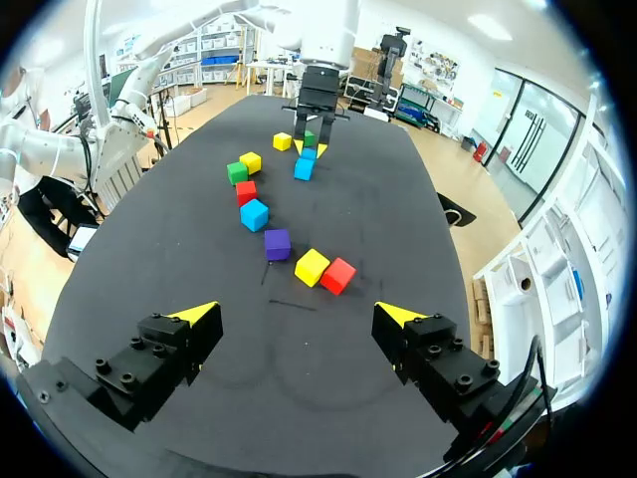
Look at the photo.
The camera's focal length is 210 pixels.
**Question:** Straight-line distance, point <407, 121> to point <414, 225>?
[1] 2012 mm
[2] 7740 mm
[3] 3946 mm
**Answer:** 3

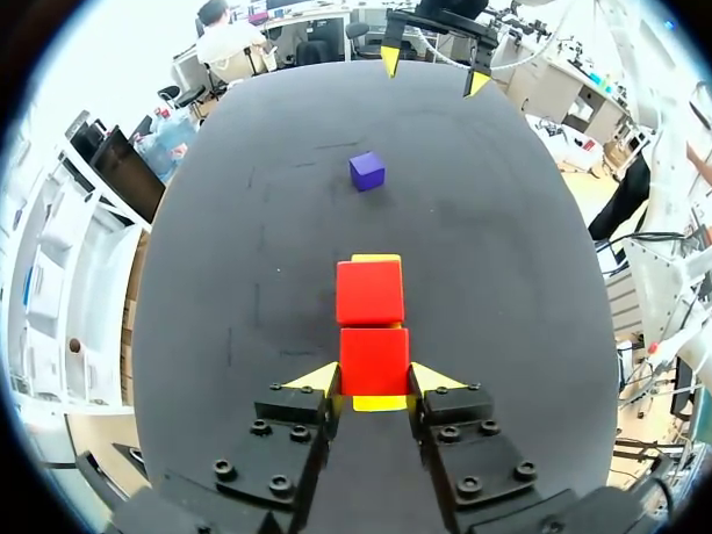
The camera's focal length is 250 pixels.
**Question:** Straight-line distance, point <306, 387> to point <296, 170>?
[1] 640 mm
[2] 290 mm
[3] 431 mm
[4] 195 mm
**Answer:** 2

